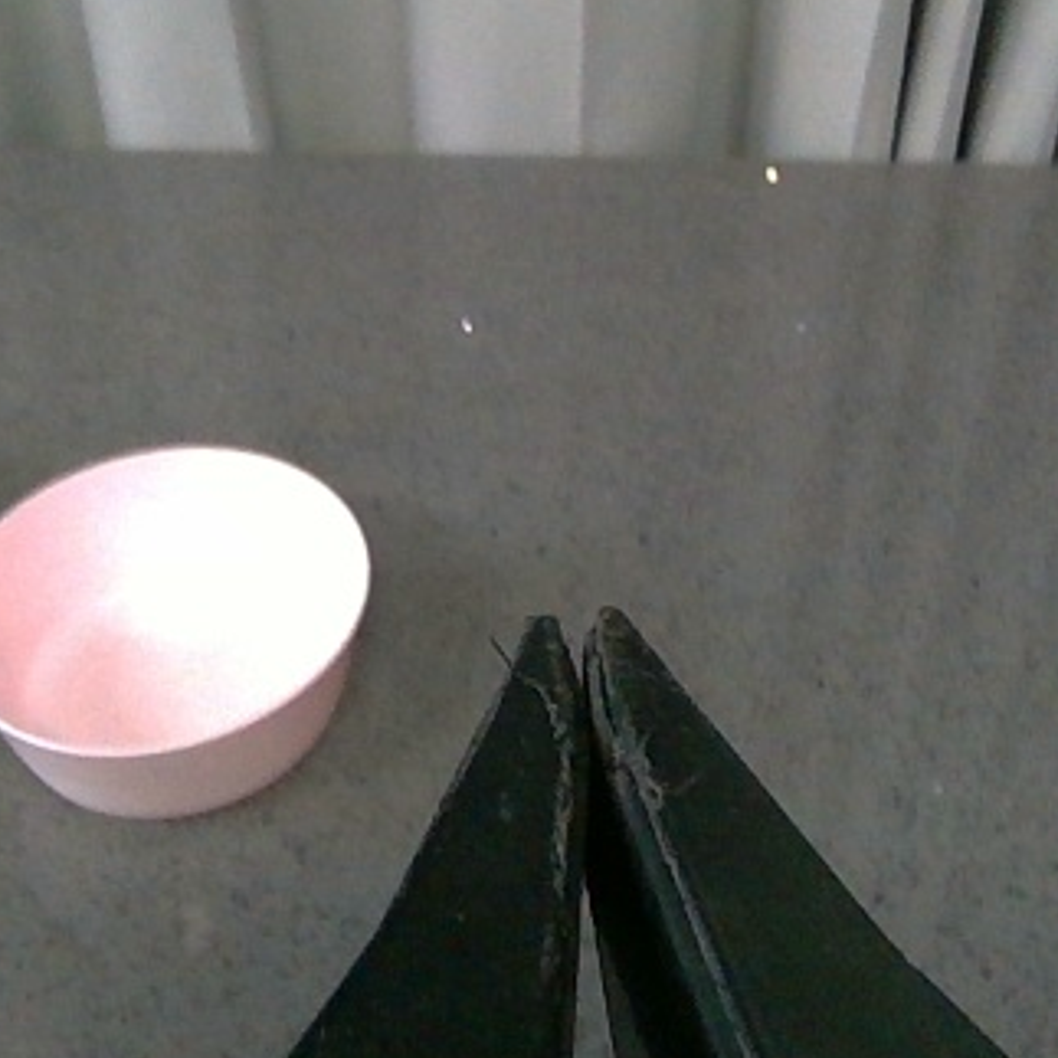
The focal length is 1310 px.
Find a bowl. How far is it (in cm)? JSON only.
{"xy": [155, 617], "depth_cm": 42.4}
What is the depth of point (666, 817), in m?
0.076
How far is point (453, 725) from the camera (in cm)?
39.1
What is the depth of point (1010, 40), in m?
0.660
